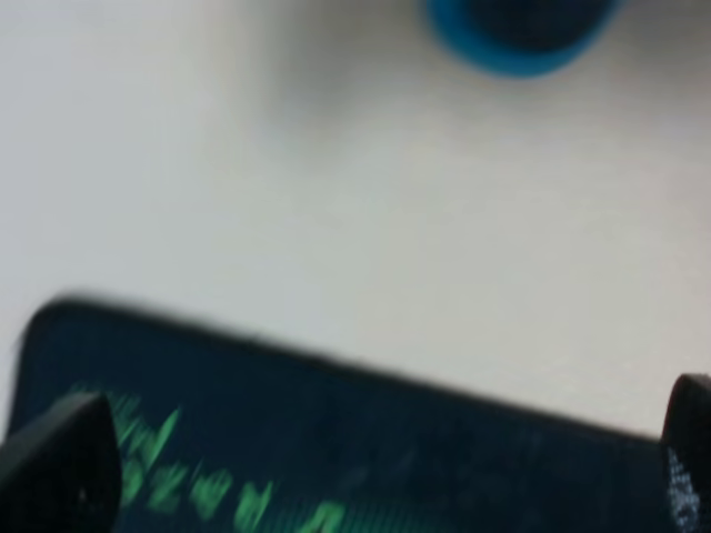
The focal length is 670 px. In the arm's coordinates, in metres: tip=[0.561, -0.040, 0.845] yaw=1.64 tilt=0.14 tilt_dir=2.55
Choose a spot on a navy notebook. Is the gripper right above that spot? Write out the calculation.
Navy notebook: pixel (248, 435)
Where the gripper would land: (343, 270)
Gap right in the picture ≈ -0.034 m
Gap up in the picture ≈ -0.059 m
Picture right, in the arm's axes = (cos(yaw), sin(yaw)) = (cos(1.64), sin(1.64)) = (-0.069, 0.998)
Picture up, in the arm's axes = (-sin(yaw), cos(yaw)) = (-0.998, -0.069)
Move = gap right · picture right + gap up · picture up = -0.034 · (-0.069, 0.998) + (-0.059) · (-0.998, -0.069) = (0.061, -0.030) m
Goal = tip + move = (0.561, -0.040) + (0.061, -0.030) = (0.622, -0.070) m
Distance to move = √(0.061² + (-0.030)²) = 0.068 m
Lined up (within 0.02 m)? 0.068 ≥ 0.02, so no
